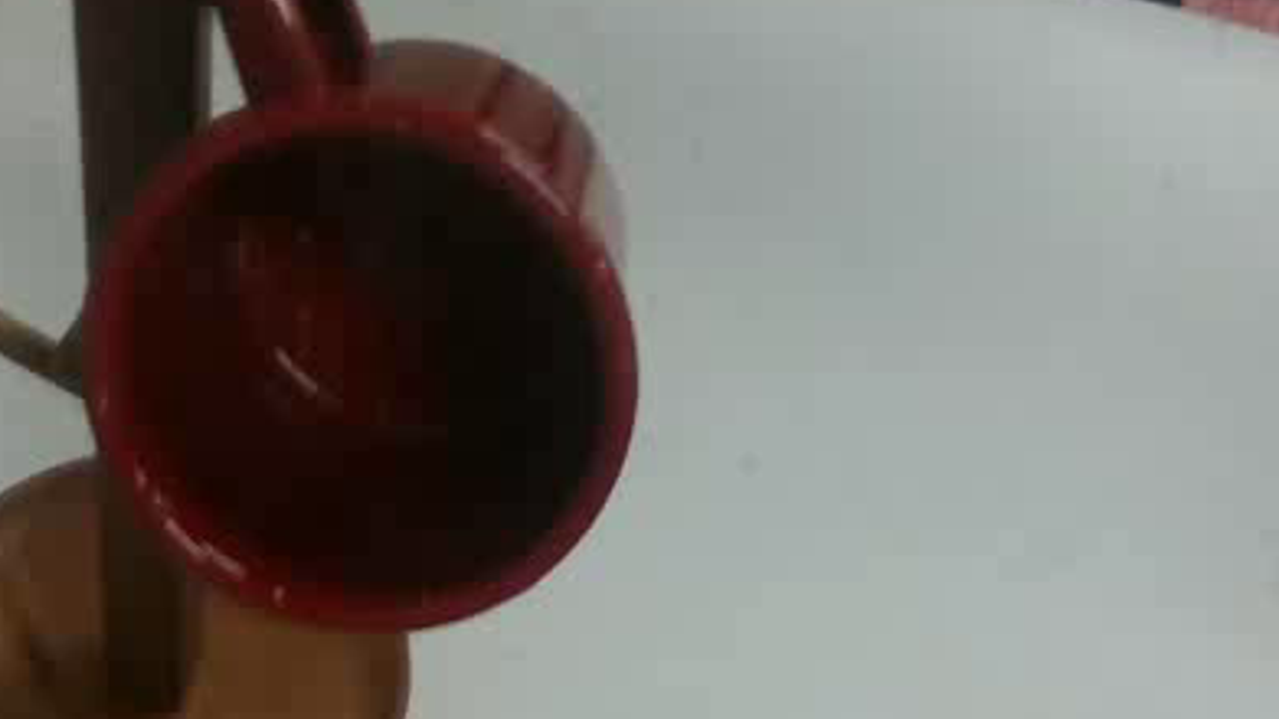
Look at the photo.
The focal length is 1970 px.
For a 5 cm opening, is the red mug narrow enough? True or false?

false

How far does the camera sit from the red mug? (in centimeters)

Its depth is about 42.5 cm.

